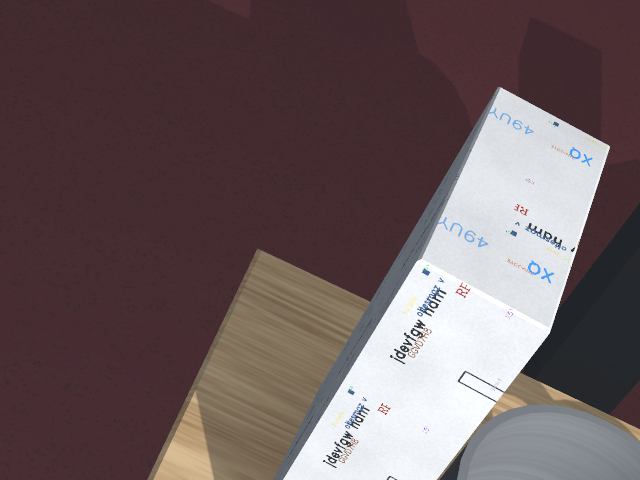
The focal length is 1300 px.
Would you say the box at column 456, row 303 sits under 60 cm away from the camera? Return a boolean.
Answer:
True
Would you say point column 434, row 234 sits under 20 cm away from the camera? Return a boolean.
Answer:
False
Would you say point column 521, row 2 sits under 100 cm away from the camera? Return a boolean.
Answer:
False
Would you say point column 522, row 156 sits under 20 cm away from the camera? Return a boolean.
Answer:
False
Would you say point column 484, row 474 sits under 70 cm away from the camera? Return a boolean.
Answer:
True
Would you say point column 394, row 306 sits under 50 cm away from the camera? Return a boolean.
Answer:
True
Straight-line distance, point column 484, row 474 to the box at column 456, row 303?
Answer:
About 12 cm.
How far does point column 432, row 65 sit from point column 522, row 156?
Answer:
Looks like 195 cm.
